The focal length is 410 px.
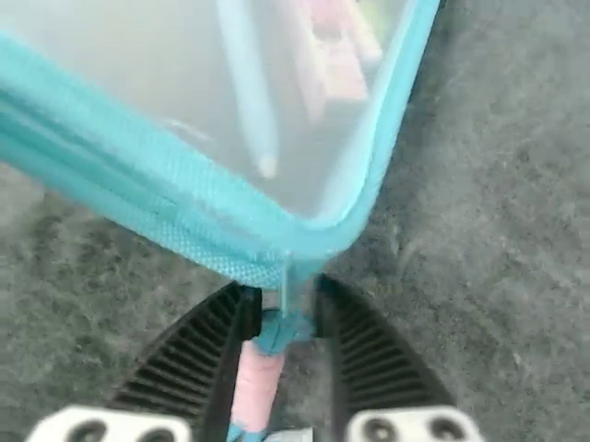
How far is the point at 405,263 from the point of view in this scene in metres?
0.179

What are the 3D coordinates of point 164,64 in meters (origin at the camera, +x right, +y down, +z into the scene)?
(-0.054, -0.060, 0.161)

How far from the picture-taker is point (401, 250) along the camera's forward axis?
0.590 feet

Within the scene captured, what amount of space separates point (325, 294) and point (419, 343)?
2.91 inches

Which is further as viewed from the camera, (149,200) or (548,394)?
(548,394)

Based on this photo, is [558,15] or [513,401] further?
[558,15]

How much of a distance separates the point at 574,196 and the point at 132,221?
7.28 inches

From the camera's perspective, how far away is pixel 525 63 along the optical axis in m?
0.202

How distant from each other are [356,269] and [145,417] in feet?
0.377

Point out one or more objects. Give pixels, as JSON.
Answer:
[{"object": "teal zipper band", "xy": [139, 189]}]

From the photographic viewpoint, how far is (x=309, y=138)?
0.556ft

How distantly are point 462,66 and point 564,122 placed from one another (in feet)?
0.177

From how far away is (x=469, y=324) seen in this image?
0.581ft

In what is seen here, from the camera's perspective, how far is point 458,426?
7.6 cm

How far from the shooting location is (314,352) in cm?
17.2

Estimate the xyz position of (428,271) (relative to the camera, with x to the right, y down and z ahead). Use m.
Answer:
(0.053, 0.021, 0.179)

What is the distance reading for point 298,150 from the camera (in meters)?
0.167

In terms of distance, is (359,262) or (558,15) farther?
(558,15)
